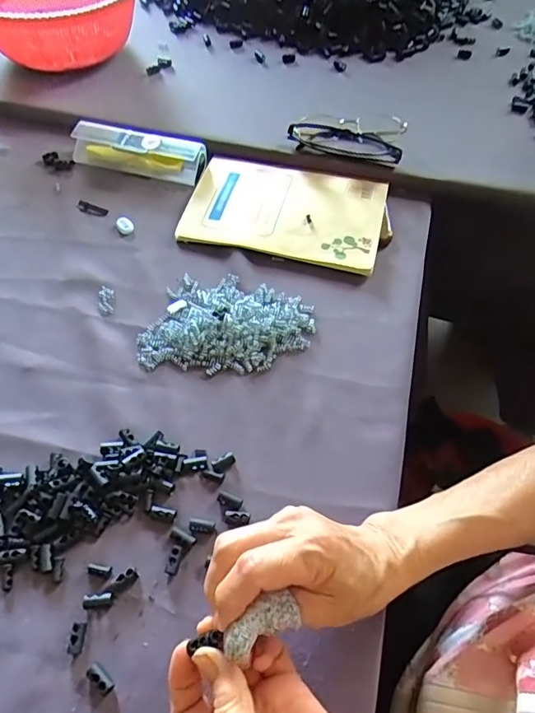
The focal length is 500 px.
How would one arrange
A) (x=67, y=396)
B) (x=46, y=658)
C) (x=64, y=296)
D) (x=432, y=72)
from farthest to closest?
(x=432, y=72)
(x=64, y=296)
(x=67, y=396)
(x=46, y=658)

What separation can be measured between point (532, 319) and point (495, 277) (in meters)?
0.096

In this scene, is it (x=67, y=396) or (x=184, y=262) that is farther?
(x=184, y=262)

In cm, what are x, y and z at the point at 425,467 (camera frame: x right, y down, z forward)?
(28.8, 20.1, 90.2)

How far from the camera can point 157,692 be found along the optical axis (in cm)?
30.5

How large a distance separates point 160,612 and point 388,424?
0.723ft

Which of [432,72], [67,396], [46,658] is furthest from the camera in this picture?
[432,72]

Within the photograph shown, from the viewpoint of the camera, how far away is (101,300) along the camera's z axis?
0.477 m

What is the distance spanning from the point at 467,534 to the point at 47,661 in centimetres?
27.8

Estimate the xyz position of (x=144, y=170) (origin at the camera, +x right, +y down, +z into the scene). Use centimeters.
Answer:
(-14.8, -22.3, 59.6)

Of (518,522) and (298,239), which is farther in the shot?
(298,239)

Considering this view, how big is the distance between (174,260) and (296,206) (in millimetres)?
142

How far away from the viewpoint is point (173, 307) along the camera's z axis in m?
0.473

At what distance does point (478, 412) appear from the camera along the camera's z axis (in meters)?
0.999

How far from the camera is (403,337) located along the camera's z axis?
46.4 cm

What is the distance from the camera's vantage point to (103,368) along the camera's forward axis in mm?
434

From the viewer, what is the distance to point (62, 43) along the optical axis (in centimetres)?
62.5

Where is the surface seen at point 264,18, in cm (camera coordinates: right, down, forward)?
(-0.4, -50.9, 74.6)

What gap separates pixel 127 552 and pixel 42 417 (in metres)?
0.138

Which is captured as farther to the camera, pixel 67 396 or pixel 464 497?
pixel 67 396

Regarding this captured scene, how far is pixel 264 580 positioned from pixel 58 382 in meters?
0.268

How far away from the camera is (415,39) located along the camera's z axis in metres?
0.728

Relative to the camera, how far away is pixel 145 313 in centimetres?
47.1
